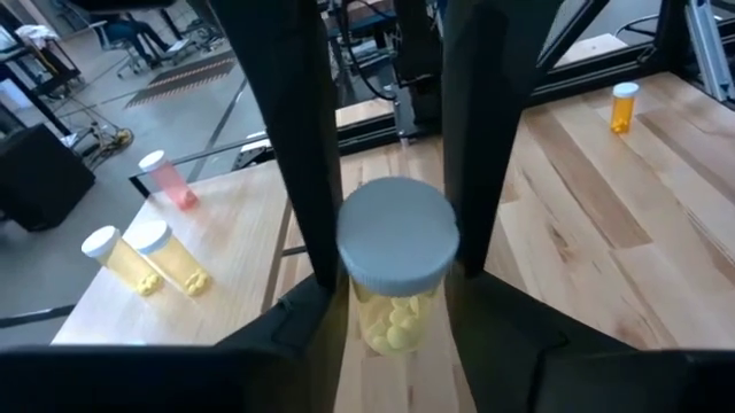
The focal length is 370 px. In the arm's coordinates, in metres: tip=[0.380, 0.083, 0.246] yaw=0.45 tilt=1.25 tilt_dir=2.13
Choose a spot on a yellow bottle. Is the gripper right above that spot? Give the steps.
Yellow bottle: at (395, 270)
Going straight down, the gripper lands at: (404, 274)
Gap right in the image ~ 0.003 m
Gap up in the image ~ -0.021 m
Image right, in the arm's axes = (cos(yaw), sin(yaw)) = (cos(0.45), sin(0.45)) = (0.900, 0.435)
Image up, in the arm's axes = (-sin(yaw), cos(yaw)) = (-0.435, 0.900)
Move = gap right * image right + gap up * image up = 0.003 * (0.900, 0.435) + (-0.021) * (-0.435, 0.900) = (0.012, -0.018) m
Goal = tip + move = (0.380, 0.083) + (0.012, -0.018) = (0.392, 0.065) m
Distance to move = sqrt(0.012**2 + (-0.018)**2) = 0.022 m
Lined up (within 0.02 m)? 0.022 >= 0.02, so no
